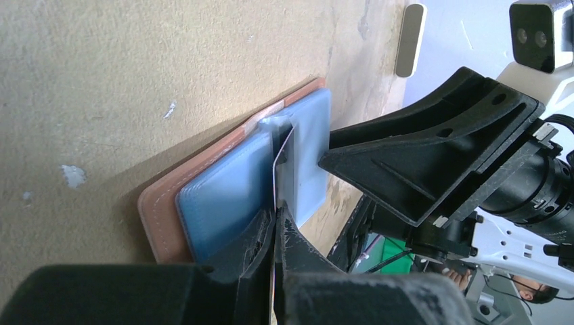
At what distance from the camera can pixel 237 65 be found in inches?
5.12

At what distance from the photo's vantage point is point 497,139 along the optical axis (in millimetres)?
165

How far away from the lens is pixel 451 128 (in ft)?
0.57

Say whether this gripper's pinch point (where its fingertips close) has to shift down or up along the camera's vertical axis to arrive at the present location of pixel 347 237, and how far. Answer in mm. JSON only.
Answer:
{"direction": "down", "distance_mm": 75}

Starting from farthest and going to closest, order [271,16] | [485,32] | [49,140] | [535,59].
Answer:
1. [485,32]
2. [535,59]
3. [271,16]
4. [49,140]

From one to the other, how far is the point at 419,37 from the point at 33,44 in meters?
0.47

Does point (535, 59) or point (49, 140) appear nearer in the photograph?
point (49, 140)

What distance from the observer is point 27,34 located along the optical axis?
2.57 inches

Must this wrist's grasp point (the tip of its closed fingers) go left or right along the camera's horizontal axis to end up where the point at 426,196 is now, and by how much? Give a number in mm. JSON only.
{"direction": "right", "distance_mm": 97}

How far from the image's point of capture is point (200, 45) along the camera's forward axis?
0.359 ft

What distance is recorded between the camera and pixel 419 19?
41.8 cm

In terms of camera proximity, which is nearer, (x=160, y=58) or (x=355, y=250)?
(x=160, y=58)

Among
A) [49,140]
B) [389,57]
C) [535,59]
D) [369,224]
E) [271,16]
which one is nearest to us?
[49,140]

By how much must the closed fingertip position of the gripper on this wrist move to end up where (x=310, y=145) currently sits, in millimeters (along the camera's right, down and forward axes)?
(20, -38, 41)

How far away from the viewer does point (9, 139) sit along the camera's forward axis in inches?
2.61

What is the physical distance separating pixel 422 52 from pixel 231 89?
0.58 m

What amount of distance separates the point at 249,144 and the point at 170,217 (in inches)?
1.89

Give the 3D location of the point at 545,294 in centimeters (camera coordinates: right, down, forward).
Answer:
(133.2, 67.9, 151.2)

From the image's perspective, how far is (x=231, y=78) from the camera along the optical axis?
12.8 cm

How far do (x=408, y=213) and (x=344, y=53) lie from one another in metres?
0.14

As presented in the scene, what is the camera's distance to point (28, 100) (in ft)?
0.22

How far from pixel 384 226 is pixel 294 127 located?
1.123 feet

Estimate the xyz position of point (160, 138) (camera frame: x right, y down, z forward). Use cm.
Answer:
(-4.7, -1.0, 10.3)

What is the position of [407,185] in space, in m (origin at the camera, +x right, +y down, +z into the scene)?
(0.080, 0.014, 0.200)

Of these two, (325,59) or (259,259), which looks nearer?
(259,259)

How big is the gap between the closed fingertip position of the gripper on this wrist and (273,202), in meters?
0.01
